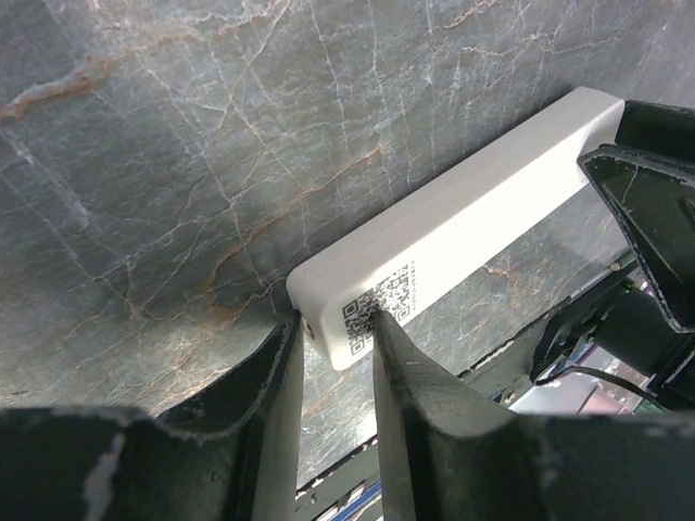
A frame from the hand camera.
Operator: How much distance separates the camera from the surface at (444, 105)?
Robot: Somewhere near 0.145 metres.
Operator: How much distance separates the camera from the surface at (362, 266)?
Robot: Somewhere near 0.135 metres.
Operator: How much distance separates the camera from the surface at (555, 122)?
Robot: Somewhere near 0.172 metres.
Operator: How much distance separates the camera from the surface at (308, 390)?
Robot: Somewhere near 0.185 metres.
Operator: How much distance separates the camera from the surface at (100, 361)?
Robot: Somewhere near 0.113 metres.
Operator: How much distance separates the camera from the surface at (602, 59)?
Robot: Somewhere near 0.194 metres.
